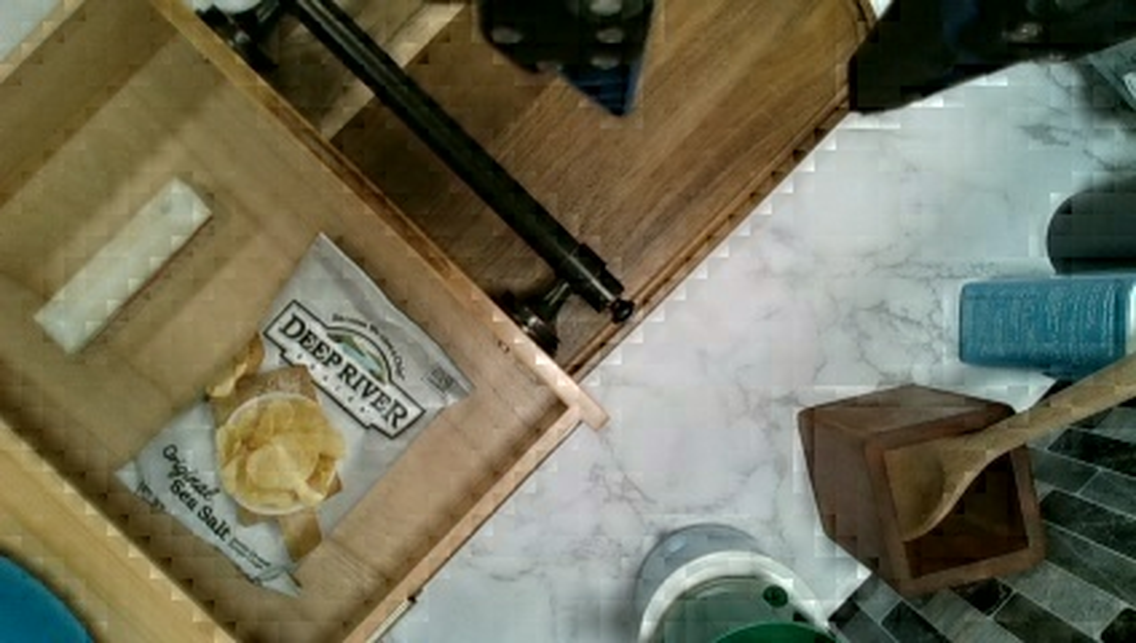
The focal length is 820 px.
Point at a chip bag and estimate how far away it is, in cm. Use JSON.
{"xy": [269, 456], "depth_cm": 47.2}
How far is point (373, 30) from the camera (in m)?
0.54
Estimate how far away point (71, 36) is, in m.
0.47
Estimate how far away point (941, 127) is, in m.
0.56
